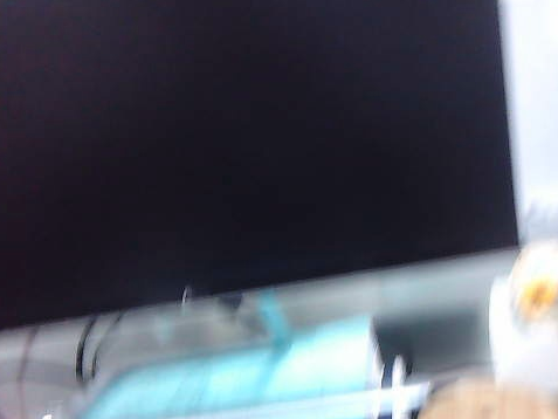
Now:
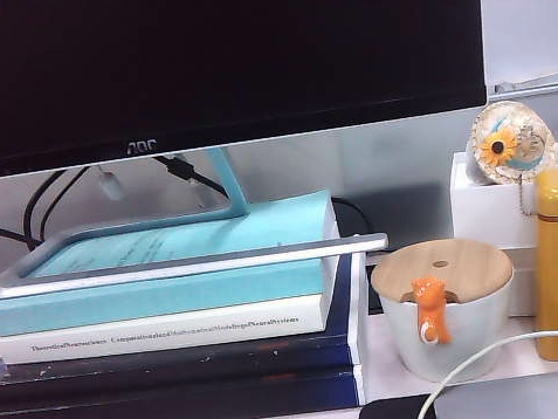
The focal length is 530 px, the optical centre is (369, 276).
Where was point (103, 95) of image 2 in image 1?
[159, 252]
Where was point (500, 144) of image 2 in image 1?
[541, 288]
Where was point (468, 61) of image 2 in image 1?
[505, 212]
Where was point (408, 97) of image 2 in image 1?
[447, 246]
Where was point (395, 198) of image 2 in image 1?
[435, 316]
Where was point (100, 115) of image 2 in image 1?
[155, 270]
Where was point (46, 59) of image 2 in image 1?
[108, 222]
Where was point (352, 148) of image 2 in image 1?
hidden
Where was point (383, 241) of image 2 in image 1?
[426, 389]
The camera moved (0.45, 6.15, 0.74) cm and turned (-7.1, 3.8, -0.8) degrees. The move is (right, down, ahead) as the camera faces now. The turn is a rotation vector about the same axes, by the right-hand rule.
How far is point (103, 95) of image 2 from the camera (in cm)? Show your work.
Match in image 1: (159, 252)
Lens distortion: small
Without the rotation = (159, 252) rotated by (7.1, -3.8, 0.8) degrees = (115, 180)
Disparity in y = 180 − 95 = 85 px
Pixels from centre = 180 − 276 = -96 px
Depth = (focal length × move down − pixels from centre × move ahead) ÷ disparity = (530 × 6.15 − (-96) × 0.74) ÷ 85 = (3259.5 − (-71.04)) ÷ 85 = 3330.54 ÷ 85 = 39.2 cm
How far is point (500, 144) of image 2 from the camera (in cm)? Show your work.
Match in image 1: (541, 288)
Lens distortion: small
Without the rotation = (541, 288) rotated by (7.1, -3.8, 0.8) degrees = (504, 225)
Disparity in y = 225 − 144 = 81 px
Pixels from centre = 225 − 276 = -51 px
Depth = (focal length × move down − pixels from centre × move ahead) ÷ disparity = (530 × 6.15 − (-51) × 0.74) ÷ 81 = (3259.5 − (-37.74)) ÷ 81 = 3297.24 ÷ 81 = 40.7 cm
